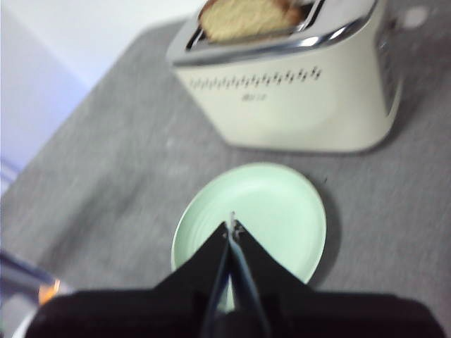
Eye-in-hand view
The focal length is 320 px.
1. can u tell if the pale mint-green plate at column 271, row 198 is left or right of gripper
right
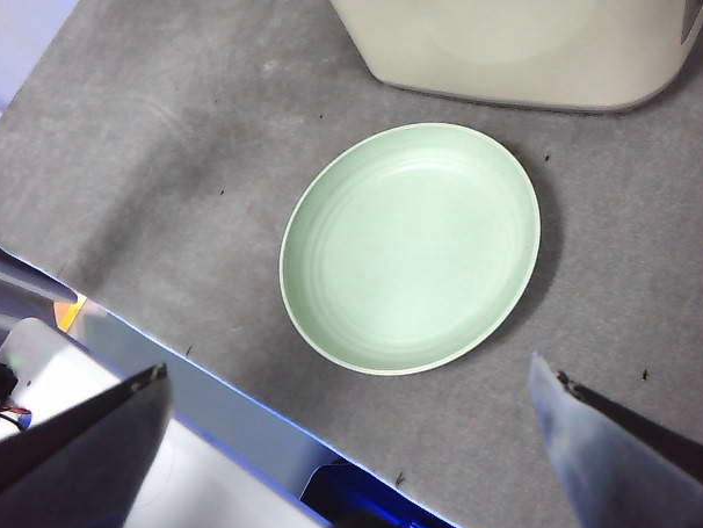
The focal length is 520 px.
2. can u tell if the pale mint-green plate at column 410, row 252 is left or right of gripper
right
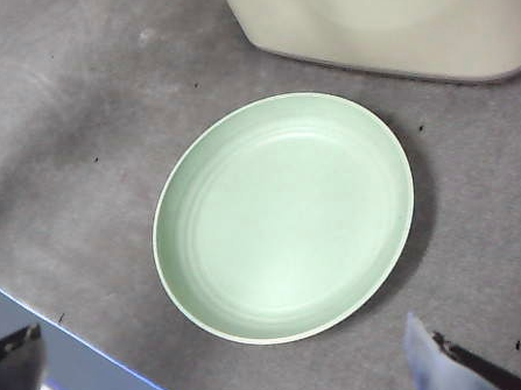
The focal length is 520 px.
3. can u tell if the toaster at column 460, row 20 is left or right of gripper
right
